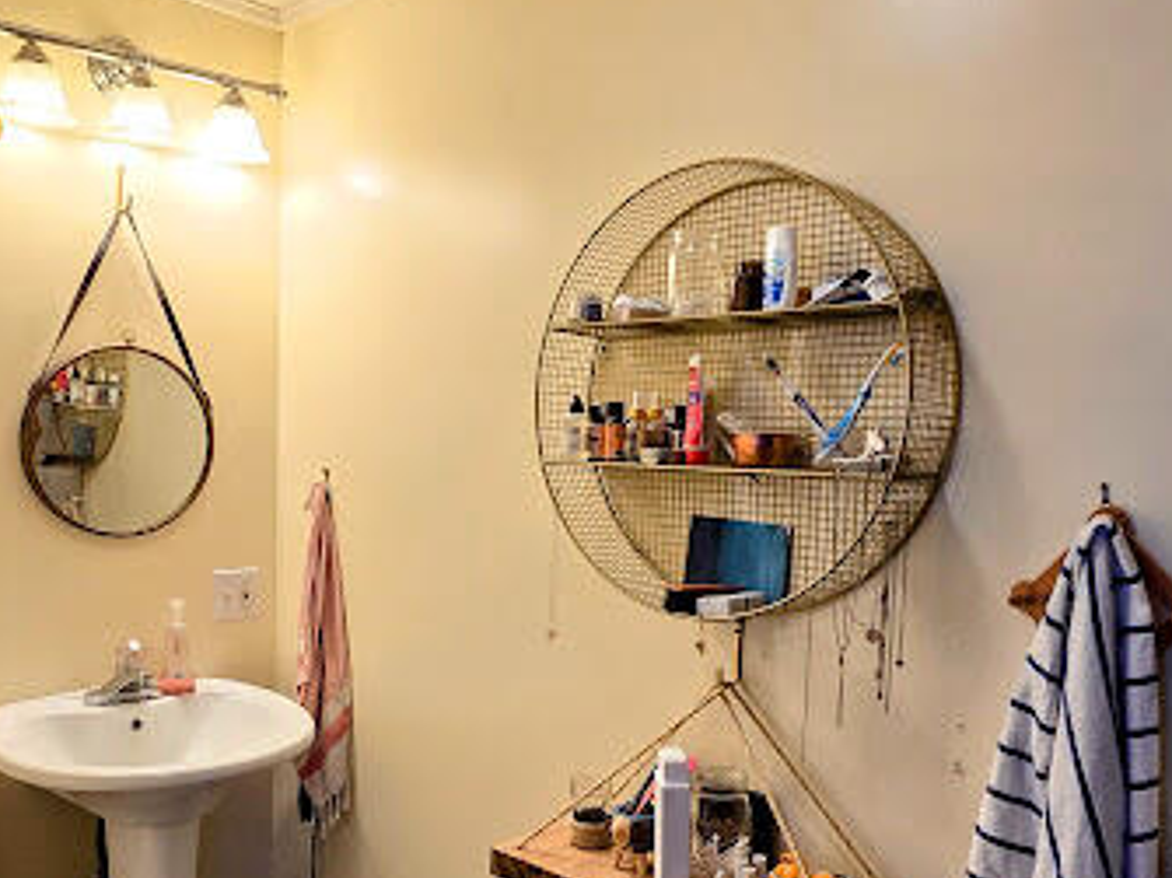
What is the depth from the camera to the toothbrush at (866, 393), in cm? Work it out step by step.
Edges: (898, 342), (822, 459)
Actual size across the view ~ 20.1 cm
Size in the image = sqrt((898 - 822)**2 + (459 - 342)**2) = 140 px
Focal length ~ 1140 px
Distance from the camera = focal length * actual size / size in the image = 1140 * 20.1 / 140 = 163.7 cm
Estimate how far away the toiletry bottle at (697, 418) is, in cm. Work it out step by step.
Edges: (695, 356), (695, 465)
Actual size across the view ~ 17.2 cm
Size in the image = 465 - 356 = 109 px
Distance from the camera = focal length * actual size / size in the image = 1140 * 17.2 / 109 = 179.9 cm
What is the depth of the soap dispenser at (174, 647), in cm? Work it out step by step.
Edges: (176, 598), (175, 696)
Actual size across the view ~ 22.5 cm
Size in the image = sqrt((176 - 175)**2 + (696 - 598)**2) = 98 px
Distance from the camera = focal length * actual size / size in the image = 1140 * 22.5 / 98 = 261.7 cm
